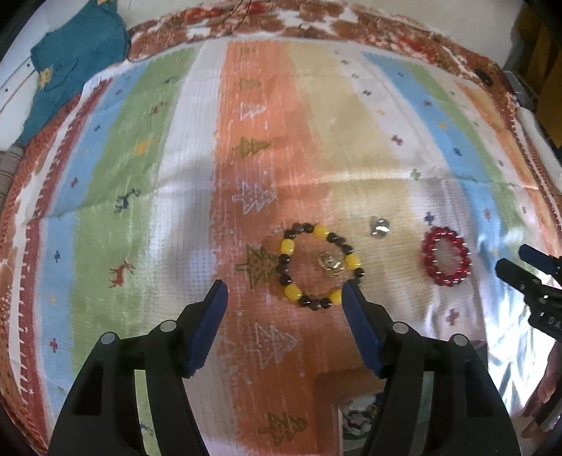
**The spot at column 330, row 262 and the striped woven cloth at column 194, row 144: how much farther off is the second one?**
In this image, the striped woven cloth at column 194, row 144 is behind the spot at column 330, row 262 by roughly 4.2 cm.

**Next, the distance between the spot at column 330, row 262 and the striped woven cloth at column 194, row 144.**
The distance from the spot at column 330, row 262 to the striped woven cloth at column 194, row 144 is 20.1 cm.

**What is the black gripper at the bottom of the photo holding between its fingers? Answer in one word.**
Nothing

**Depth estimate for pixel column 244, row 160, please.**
From where the picture was taken, pixel column 244, row 160 is about 23.0 cm away.

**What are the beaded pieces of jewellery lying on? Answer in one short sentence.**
They are lying on a colourful striped cloth.

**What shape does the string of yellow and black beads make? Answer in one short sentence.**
It makes a rough loop, like an uneven ring.

